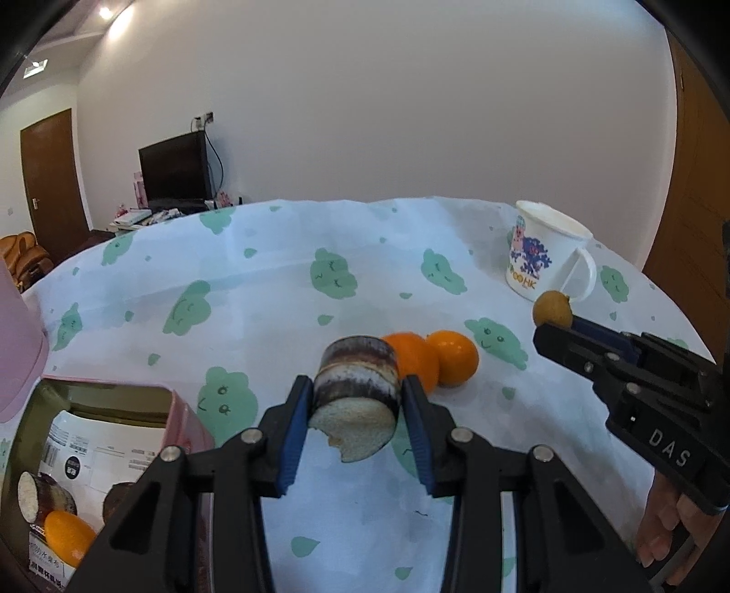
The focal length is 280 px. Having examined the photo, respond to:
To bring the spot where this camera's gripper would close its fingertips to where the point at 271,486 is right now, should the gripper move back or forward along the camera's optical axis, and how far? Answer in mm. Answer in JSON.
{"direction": "back", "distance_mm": 67}

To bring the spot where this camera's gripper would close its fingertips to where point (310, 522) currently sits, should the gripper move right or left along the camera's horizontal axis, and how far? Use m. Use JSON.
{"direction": "left", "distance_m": 0.023}

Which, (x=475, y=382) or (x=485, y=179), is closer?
(x=475, y=382)

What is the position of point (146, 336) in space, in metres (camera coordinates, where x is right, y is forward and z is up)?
(-0.191, 0.200, -0.023)

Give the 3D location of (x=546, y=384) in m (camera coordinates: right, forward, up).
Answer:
(0.150, 0.180, -0.058)

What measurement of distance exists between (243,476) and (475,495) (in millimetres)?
58

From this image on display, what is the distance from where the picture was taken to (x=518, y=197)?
98.8 cm

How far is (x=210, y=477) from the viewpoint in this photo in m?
0.062

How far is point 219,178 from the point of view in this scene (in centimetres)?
141.0

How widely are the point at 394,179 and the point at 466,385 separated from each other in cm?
115.9

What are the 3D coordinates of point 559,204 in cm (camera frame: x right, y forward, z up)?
(88.3, 92.1, 46.9)

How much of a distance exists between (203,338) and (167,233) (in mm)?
141

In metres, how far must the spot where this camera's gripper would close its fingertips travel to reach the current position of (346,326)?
0.098

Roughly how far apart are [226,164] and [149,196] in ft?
2.587

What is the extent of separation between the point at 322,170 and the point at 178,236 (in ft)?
3.749

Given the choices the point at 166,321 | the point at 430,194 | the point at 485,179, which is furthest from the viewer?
the point at 430,194

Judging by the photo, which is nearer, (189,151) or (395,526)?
(395,526)

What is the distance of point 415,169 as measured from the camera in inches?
42.75

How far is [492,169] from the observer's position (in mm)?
966

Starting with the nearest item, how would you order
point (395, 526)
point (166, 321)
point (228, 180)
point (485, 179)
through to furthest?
1. point (395, 526)
2. point (166, 321)
3. point (485, 179)
4. point (228, 180)

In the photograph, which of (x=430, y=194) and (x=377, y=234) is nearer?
(x=377, y=234)

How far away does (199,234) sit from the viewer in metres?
0.255

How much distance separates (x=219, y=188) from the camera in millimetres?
1445

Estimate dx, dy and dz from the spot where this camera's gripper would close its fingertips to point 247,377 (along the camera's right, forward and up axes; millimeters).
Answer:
(-75, 48, -11)

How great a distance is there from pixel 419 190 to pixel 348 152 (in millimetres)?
367

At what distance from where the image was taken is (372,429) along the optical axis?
101 mm

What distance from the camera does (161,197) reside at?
1483 mm
